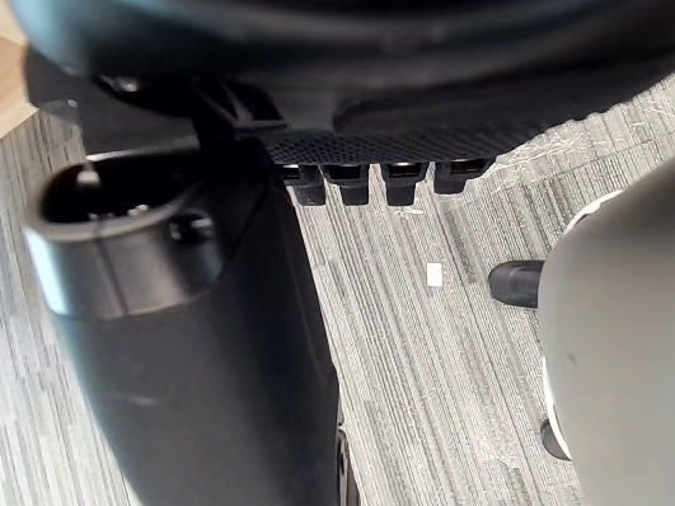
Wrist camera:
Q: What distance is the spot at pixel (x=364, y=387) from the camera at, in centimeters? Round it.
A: 68 centimeters
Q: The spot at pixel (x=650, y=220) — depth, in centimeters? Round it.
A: 11 centimeters
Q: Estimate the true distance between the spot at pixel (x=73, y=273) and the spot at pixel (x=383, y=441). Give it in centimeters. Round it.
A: 71 centimeters
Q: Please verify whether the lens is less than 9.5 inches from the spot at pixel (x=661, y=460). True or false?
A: true
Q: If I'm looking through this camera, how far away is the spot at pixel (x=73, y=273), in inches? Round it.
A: 2 inches
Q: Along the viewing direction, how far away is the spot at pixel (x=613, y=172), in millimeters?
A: 520 millimeters
